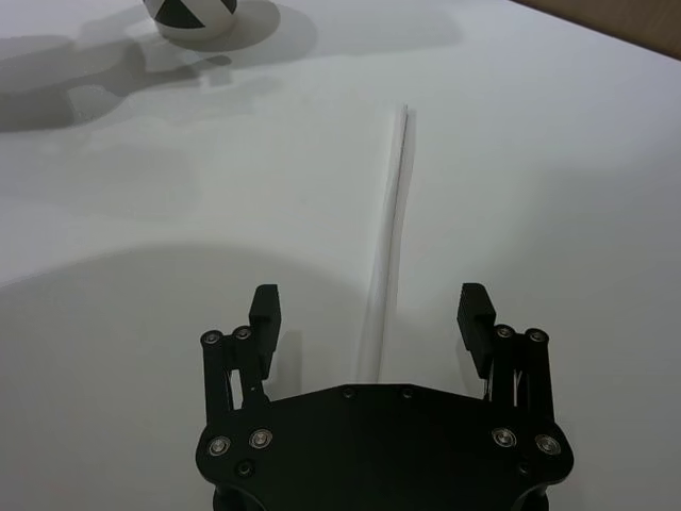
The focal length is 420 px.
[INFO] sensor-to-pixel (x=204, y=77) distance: 29 cm
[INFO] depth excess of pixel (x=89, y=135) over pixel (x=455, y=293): 4 cm
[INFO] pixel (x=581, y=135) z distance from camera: 28 cm
